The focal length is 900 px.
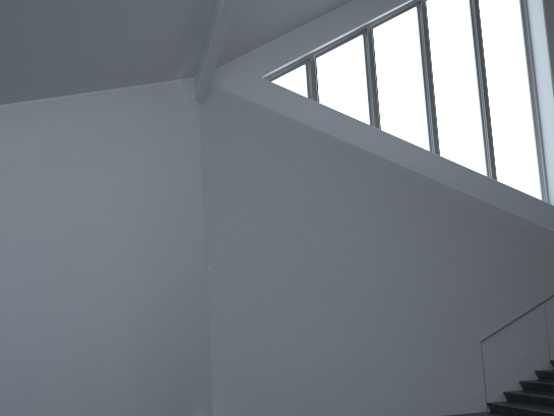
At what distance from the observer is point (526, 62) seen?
19.1m

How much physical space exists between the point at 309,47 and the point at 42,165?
6640 mm

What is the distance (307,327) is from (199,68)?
4.77 meters

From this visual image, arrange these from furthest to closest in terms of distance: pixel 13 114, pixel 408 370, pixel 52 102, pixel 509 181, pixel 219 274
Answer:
pixel 509 181 > pixel 408 370 > pixel 219 274 > pixel 52 102 > pixel 13 114

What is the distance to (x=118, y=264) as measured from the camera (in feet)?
41.8

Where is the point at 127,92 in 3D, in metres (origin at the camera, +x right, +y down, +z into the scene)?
(-2.27, -1.76, 13.59)

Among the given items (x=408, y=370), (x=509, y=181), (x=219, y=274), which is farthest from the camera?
(x=509, y=181)

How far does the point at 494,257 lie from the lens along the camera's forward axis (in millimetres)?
17288

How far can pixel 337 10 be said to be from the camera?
1684 centimetres

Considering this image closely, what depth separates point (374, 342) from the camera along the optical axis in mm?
16018

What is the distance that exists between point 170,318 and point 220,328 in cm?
135

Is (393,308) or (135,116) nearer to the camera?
(135,116)

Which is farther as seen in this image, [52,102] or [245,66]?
[245,66]

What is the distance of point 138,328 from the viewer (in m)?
13.0

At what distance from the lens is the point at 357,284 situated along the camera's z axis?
16.1m

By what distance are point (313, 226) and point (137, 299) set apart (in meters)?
4.02

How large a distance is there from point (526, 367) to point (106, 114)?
935cm

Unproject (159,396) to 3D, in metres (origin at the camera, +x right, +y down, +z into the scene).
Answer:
(-1.74, 2.77, 13.33)

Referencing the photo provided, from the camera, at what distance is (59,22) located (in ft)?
36.2

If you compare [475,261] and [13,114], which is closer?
[13,114]

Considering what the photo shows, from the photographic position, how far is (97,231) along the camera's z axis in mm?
12382

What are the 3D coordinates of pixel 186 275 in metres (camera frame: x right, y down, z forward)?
(-1.45, 1.07, 14.44)

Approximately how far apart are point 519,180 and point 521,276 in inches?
85.8
